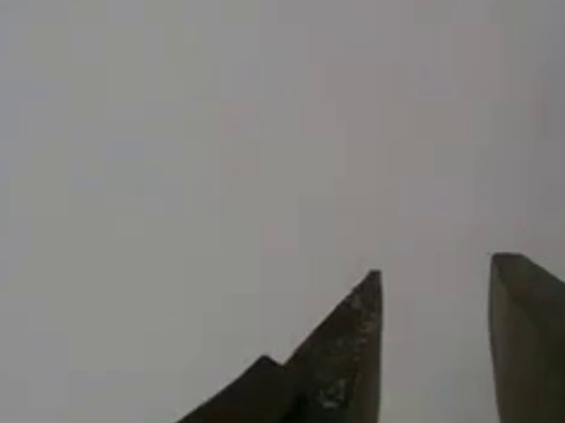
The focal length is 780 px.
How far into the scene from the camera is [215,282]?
0.293 metres

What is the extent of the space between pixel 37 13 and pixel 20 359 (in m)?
0.135

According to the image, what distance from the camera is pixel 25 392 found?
291 millimetres

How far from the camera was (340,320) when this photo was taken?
84mm

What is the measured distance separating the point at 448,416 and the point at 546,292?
0.658 ft

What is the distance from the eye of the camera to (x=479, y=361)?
28.1 centimetres

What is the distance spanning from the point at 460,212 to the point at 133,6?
0.506 ft

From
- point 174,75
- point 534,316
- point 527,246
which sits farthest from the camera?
point 174,75

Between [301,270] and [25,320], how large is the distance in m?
0.103

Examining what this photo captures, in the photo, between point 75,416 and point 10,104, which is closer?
point 75,416

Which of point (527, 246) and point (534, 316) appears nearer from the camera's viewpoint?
point (534, 316)

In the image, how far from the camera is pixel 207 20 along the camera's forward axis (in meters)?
0.311

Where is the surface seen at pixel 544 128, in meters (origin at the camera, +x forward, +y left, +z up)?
(0.294, -0.102, 0.032)

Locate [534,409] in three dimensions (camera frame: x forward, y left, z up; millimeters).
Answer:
(83, -27, -21)

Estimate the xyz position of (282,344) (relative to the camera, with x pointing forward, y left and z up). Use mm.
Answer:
(287, -1, -48)

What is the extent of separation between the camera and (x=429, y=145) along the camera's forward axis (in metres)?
0.296

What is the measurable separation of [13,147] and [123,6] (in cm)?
7.1

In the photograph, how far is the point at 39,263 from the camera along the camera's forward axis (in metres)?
0.299

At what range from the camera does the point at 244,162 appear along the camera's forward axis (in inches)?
11.82

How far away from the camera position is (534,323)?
82mm

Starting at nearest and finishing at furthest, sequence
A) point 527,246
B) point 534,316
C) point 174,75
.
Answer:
point 534,316 → point 527,246 → point 174,75

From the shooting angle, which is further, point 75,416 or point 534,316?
point 75,416

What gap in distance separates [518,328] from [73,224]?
0.782 feet
